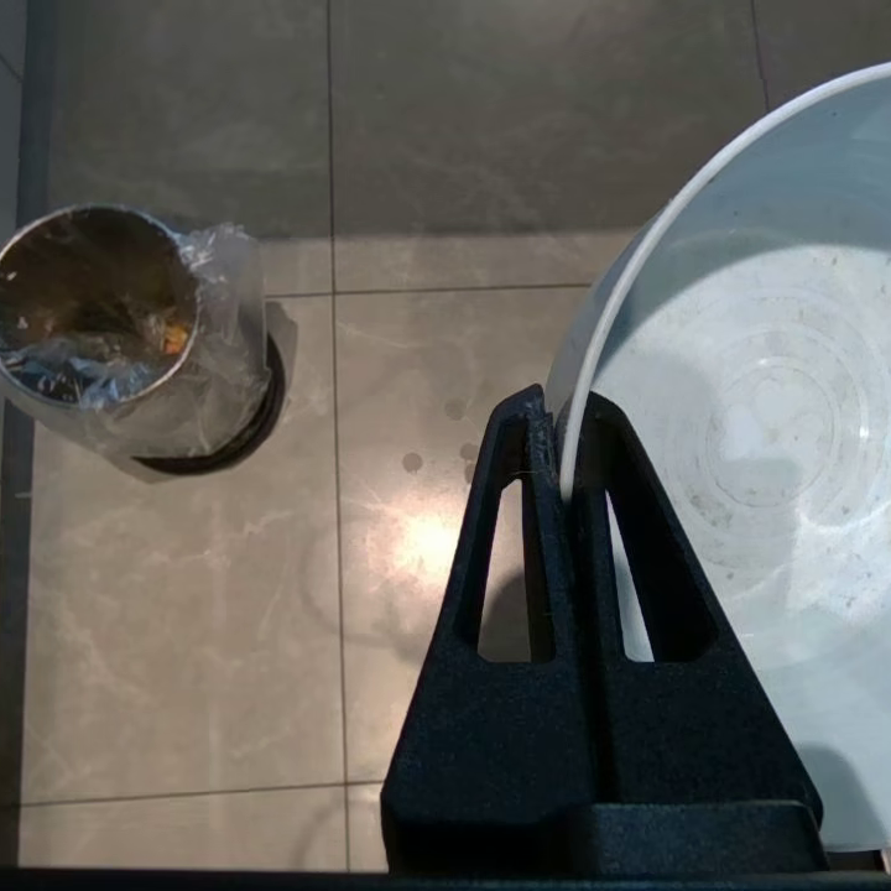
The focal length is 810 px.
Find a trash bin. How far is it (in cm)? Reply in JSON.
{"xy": [92, 314], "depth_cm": 80.9}
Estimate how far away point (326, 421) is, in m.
0.994
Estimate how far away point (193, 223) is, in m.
1.017
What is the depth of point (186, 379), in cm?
70.8
